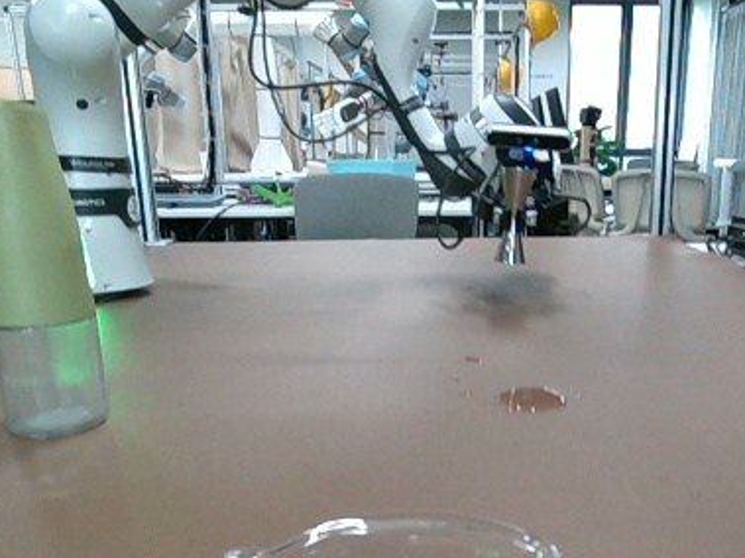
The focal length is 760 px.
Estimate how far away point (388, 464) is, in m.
0.512
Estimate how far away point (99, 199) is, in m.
1.016
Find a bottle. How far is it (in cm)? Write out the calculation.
Location: (32, 266)
Opposite edges: (9, 103), (59, 438)
Size in the image = √((59 - 9)² + (438 - 103)²) = 339 px
True size ≈ 23.4 cm
Depth = focal length × true size / size in the image = 760 × 23.4 / 339 = 52.5 cm
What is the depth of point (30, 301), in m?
0.530
